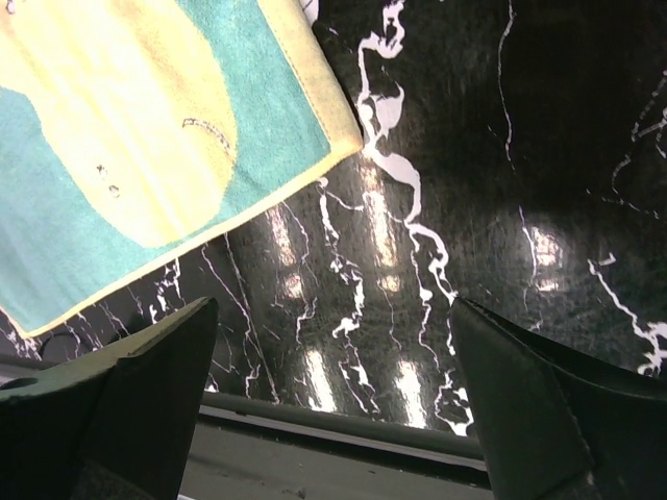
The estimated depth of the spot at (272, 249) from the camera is 25.4 cm.
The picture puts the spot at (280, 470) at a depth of 35.3 cm.
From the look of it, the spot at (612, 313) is 18.7 cm from the camera.
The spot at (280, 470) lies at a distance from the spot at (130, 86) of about 31.8 cm.
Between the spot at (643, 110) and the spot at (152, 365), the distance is 18.7 cm.
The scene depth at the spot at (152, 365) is 9.8 cm.
